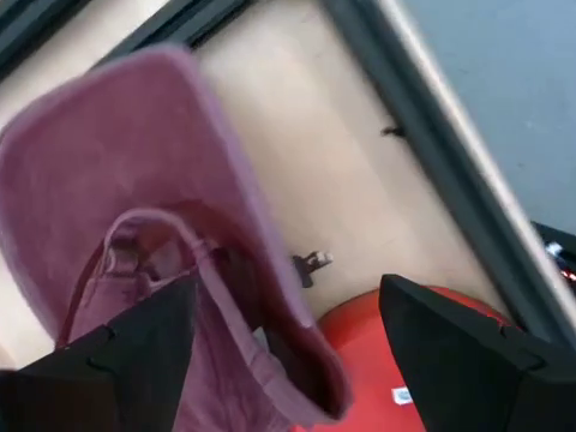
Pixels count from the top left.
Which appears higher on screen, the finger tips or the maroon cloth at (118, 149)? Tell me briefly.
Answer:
The maroon cloth at (118, 149) is higher in the shot.
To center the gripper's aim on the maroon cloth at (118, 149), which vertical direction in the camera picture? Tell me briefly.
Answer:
In the picture, up.
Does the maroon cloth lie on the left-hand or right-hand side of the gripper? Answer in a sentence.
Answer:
I'd say left.
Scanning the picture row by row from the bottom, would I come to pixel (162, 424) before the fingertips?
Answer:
Yes.
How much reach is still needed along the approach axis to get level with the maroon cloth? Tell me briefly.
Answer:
About 0.111 metres.
